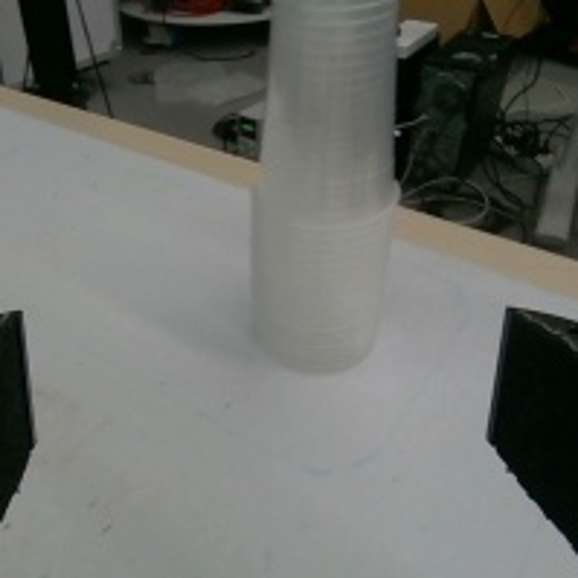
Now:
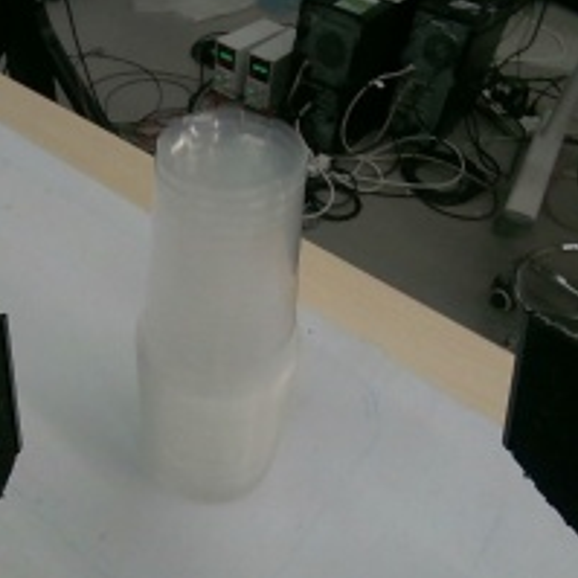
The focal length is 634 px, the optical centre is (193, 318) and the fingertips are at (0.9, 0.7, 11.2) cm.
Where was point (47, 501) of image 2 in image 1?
[171, 383]
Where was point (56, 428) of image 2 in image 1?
[170, 331]
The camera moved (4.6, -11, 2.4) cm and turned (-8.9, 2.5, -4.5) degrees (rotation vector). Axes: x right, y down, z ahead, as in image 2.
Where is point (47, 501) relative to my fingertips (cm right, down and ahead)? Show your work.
In image 1: (171, 383)
Lens distortion: small
With the camera's turn undone = (171, 383) rotated by (8.9, -2.5, 4.5) degrees = (142, 281)
Parallax in y = 281 − 501 = -220 px
Pixels from centre = 281 − 318 = -37 px
Depth = (focal length × move down − pixels from centre × move ahead) / parallax = (634 × (-11) − (-37) × 2.4) / (-220) = (-6974 − (-88.8)) / (-220) = -6885.2 / (-220) = 31.3 cm
Right of the camera = (x − centre x) × depth / focal length = (47 − 193) × 31.3 / 634 = -7.2 cm
Down from the camera = (y − centre y) × depth / focal length = (501 − 318) × 31.3 / 634 = 9.0 cm
Offset = (right, down, depth) − fingertips = (-7.2, 9.0, 31.3) − (0.9, 0.7, 11.2) = (-8.1, 8.3, 20.1) cm
Between the fingers? no
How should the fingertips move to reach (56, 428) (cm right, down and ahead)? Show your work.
In image 1: (170, 331)
Lens distortion: small
With the camera's turn undone = (170, 331) rotated by (8.9, -2.5, 4.5) degrees = (145, 229)
Parallax in y = 229 − 428 = -199 px
Pixels from centre = 229 − 318 = -89 px
Depth = (focal length × move down − pixels from centre × move ahead) / parallax = (634 × (-11) − (-89) × 2.4) / (-199) = (-6974 − (-213.6)) / (-199) = -6760.4 / (-199) = 34.0 cm
Right of the camera = (x − centre x) × depth / focal length = (56 − 193) × 34.0 / 634 = -7.3 cm
Down from the camera = (y − centre y) × depth / focal length = (428 − 318) × 34.0 / 634 = 5.9 cm
Offset = (right, down, depth) − fingertips = (-7.3, 5.9, 34.0) − (0.9, 0.7, 11.2) = (-8.2, 5.2, 22.8) cm
Between the fingers? no
